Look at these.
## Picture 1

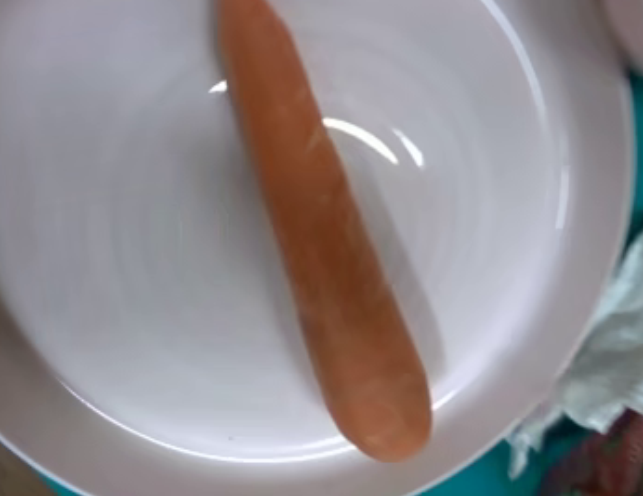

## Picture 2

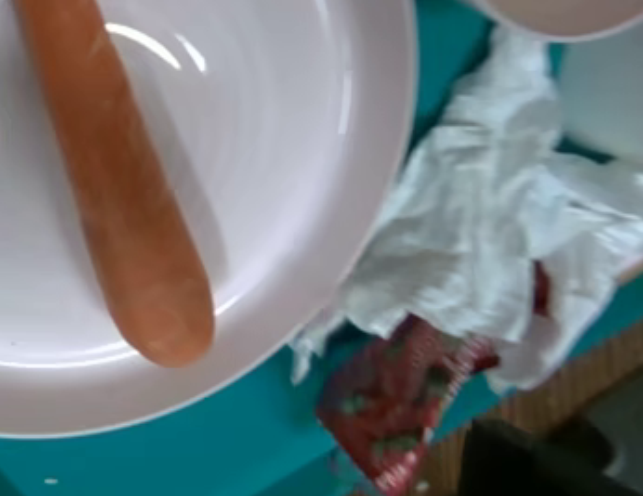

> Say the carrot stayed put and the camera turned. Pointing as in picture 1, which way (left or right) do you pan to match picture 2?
right
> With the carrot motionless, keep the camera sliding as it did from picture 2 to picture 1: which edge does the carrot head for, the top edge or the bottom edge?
the bottom edge
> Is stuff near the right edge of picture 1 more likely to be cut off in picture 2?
no
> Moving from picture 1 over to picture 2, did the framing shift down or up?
down
